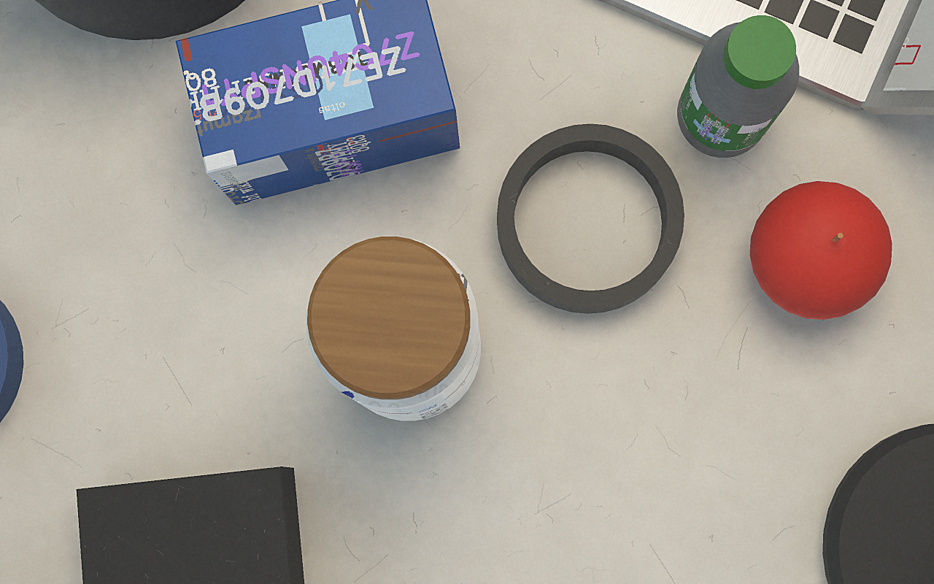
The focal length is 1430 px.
### Compute the depth of the surface at x=297, y=327 in camera coordinates.
The surface at x=297, y=327 appears at a camera distance of 28.8 in.

### Compute the depth of the box at x=318, y=95 in camera coordinates.
The box at x=318, y=95 appears at a camera distance of 26.3 in.

### Compute the depth of the jar at x=395, y=328 in camera coordinates.
The jar at x=395, y=328 appears at a camera distance of 23.0 in.

### Compute the depth of the surface at x=931, y=433 in camera coordinates.
The surface at x=931, y=433 appears at a camera distance of 27.5 in.

### Compute the depth of the surface at x=922, y=544 in camera coordinates.
The surface at x=922, y=544 appears at a camera distance of 27.2 in.

